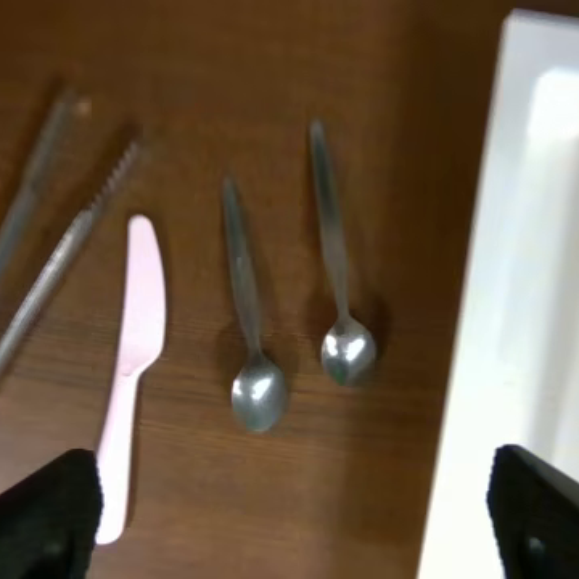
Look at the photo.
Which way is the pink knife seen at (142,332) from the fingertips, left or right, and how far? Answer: Left: 8.1 centimeters
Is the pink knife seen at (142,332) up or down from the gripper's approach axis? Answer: Down
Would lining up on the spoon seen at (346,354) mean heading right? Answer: Yep
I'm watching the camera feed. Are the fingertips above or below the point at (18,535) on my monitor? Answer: Above
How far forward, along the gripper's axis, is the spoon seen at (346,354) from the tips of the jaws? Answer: About 15.9 centimeters
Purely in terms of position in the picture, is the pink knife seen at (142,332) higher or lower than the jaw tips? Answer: Higher
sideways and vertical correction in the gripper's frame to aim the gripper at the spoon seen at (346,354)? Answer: Right: 2.5 centimeters, down: 7.7 centimeters
